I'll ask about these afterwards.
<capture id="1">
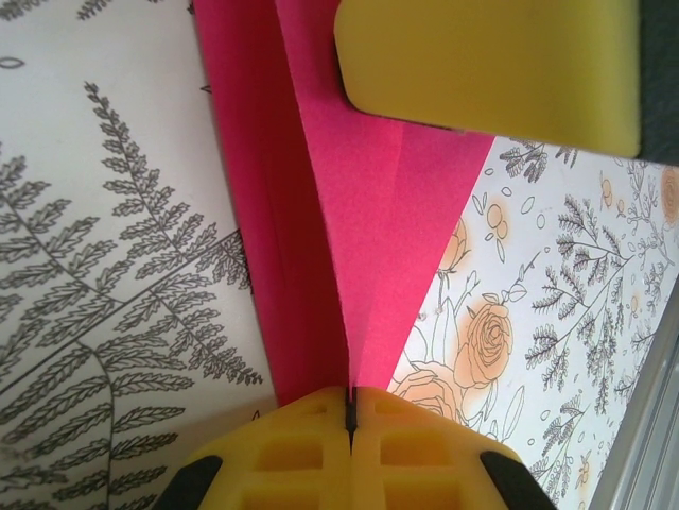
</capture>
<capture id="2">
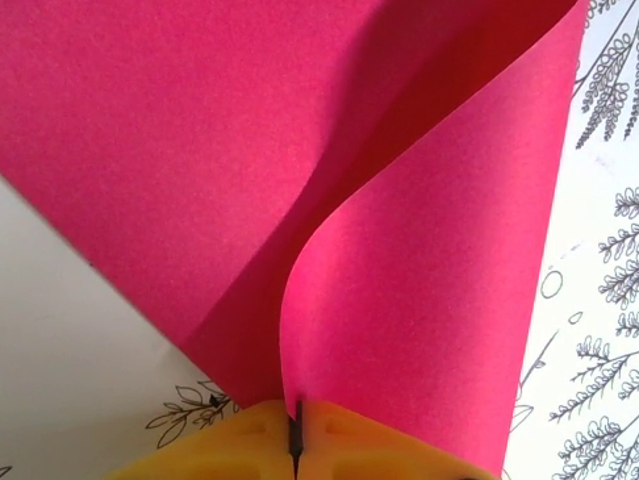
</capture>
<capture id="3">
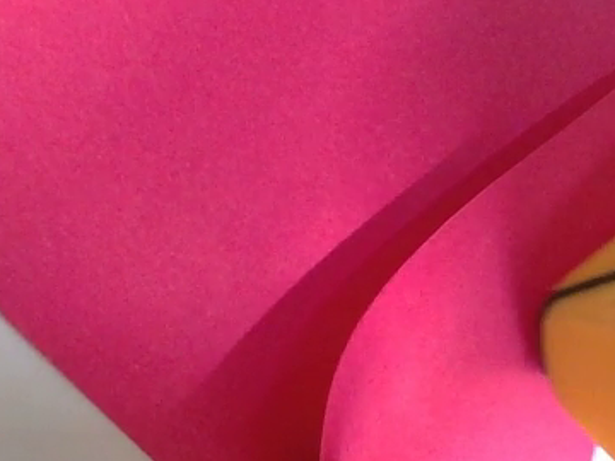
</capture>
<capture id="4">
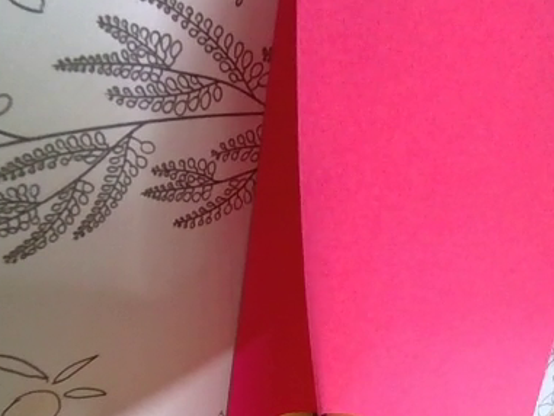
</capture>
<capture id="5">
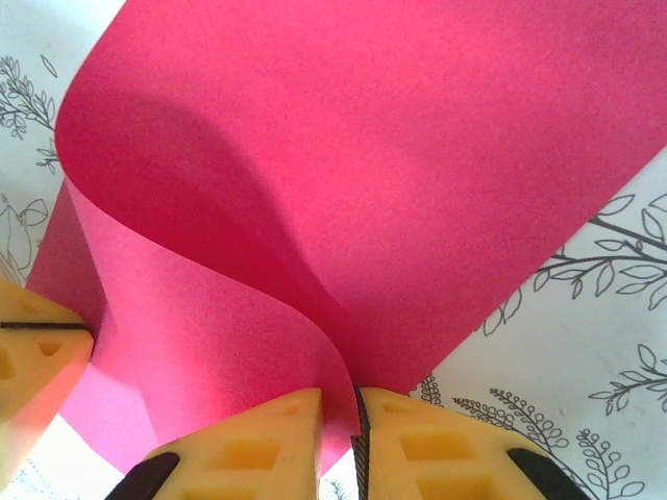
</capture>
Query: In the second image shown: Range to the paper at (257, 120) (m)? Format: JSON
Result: {"answer_m": 0.083}
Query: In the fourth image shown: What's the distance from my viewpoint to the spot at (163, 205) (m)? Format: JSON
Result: {"answer_m": 0.090}
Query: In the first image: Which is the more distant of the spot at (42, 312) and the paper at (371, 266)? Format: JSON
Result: {"answer": "paper at (371, 266)"}
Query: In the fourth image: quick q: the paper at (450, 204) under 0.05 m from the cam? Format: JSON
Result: {"answer": false}
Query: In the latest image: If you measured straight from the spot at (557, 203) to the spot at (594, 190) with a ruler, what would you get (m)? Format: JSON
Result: {"answer_m": 0.006}
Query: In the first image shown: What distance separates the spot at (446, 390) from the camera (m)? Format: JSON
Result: {"answer_m": 0.123}
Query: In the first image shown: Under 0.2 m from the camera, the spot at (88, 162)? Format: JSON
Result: {"answer": true}
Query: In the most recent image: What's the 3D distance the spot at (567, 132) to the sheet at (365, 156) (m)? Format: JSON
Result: {"answer_m": 0.034}
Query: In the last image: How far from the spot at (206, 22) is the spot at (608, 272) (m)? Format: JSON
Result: {"answer_m": 0.088}
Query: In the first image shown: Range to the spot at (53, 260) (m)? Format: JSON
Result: {"answer_m": 0.064}
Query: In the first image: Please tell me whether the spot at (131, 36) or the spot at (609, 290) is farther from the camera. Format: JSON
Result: {"answer": "spot at (609, 290)"}
